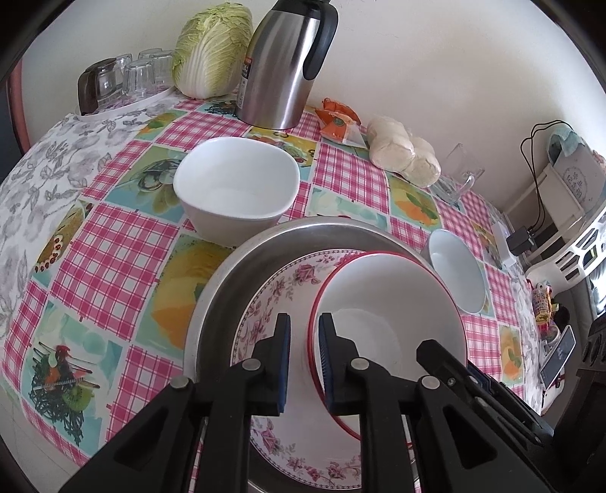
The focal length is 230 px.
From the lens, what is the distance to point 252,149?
0.717 feet

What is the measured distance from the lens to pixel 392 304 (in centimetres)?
16.2

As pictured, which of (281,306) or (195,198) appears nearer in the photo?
(281,306)

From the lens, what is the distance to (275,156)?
0.22m

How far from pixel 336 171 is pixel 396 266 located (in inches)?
9.03

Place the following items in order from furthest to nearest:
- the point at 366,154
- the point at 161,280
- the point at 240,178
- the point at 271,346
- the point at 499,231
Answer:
the point at 499,231, the point at 366,154, the point at 240,178, the point at 161,280, the point at 271,346

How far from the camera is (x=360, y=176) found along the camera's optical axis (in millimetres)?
341

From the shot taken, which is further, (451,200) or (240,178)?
(451,200)

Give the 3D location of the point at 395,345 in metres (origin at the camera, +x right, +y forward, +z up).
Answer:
(0.073, 0.162, -0.066)

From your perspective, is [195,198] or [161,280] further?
[195,198]

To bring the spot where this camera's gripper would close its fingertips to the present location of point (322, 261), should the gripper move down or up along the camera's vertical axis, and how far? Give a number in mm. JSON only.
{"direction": "up", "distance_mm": 35}

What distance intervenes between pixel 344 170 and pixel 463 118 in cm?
43.0

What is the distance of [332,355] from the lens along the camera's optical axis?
0.09 metres

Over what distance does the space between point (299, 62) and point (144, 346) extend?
1.325ft

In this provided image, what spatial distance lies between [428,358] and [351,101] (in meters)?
0.56

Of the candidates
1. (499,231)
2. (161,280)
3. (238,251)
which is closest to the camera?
(238,251)

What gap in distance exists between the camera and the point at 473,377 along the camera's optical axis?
91mm

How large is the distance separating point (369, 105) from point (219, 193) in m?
0.45

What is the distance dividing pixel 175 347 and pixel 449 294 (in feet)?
0.69

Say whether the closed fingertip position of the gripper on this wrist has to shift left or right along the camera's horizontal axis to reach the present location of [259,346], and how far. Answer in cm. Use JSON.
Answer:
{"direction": "left", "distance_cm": 1.8}

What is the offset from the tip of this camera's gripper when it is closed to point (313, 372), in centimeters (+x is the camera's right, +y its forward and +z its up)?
(0.5, -3.7, -1.4)

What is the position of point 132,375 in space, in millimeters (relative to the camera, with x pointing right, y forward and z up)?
(-136, 132, -91)

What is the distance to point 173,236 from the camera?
203mm

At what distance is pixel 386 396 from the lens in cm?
6.2

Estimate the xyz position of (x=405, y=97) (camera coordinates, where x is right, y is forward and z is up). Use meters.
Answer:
(0.247, 0.414, 0.392)

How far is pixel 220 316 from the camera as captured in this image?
128 mm

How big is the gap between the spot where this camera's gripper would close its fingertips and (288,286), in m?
0.04
